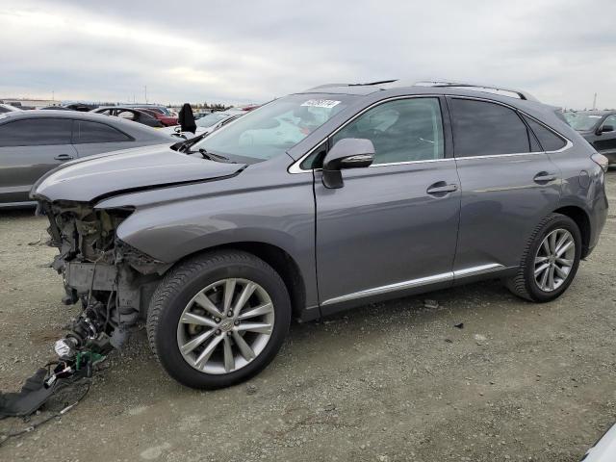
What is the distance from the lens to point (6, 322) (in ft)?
11.9

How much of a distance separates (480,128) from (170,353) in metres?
2.73

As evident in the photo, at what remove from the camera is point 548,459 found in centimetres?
238

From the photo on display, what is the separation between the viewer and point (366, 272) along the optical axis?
318cm

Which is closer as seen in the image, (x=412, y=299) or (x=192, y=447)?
(x=192, y=447)

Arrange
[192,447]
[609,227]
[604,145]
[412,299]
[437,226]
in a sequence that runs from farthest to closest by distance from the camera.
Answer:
1. [604,145]
2. [609,227]
3. [412,299]
4. [437,226]
5. [192,447]

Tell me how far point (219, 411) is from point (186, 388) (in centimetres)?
31

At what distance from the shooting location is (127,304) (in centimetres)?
274

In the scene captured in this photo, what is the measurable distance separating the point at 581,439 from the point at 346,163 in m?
1.92

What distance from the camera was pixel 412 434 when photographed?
8.29ft

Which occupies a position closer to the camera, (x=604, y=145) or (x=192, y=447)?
(x=192, y=447)

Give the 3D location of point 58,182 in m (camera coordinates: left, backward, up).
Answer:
(1.47, -2.87, 0.29)

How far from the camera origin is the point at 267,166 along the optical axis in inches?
114

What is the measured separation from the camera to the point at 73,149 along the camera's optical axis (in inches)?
263

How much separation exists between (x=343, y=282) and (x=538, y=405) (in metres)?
1.32

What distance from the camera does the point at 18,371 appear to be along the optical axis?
301 cm

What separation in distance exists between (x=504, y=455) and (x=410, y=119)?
2157 mm

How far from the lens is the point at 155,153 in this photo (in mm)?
3416

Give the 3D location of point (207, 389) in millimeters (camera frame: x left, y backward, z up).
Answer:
(582, -2830, -916)

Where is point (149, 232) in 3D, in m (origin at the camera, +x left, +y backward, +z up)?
(0.81, -2.50, -0.01)

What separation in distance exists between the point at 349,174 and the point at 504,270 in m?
1.69

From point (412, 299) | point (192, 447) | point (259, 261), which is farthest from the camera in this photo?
point (412, 299)

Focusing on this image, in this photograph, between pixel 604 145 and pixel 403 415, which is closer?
pixel 403 415
